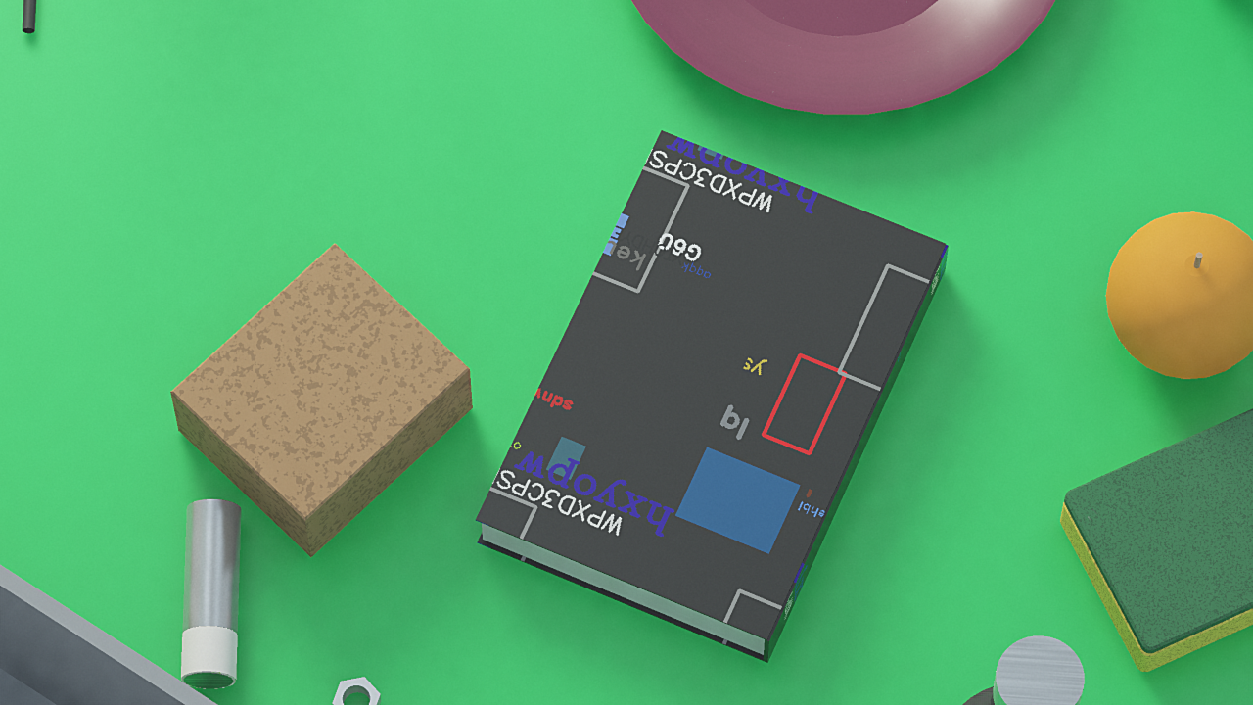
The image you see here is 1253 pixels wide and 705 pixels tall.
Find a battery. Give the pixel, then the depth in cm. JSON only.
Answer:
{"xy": [210, 593], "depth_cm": 213.7}

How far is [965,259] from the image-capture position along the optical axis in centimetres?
221.1

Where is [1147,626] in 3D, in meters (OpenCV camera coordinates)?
(0.197, 0.103, 2.124)

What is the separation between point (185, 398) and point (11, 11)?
0.669 feet

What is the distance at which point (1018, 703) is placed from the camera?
6.230 ft

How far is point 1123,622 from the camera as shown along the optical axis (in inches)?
84.09

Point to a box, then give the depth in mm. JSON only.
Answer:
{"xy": [322, 399], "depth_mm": 2143}

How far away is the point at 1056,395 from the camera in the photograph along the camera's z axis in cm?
219.0

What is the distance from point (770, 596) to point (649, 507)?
0.058 m

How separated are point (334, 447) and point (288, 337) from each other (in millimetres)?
49

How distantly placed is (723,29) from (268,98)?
0.183m

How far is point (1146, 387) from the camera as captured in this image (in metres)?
2.191

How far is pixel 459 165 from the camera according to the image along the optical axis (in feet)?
7.305

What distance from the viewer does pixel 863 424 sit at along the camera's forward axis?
215.7cm

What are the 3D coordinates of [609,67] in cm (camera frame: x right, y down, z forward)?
(-0.7, -11.4, 224.3)

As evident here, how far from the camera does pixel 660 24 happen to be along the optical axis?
2228mm
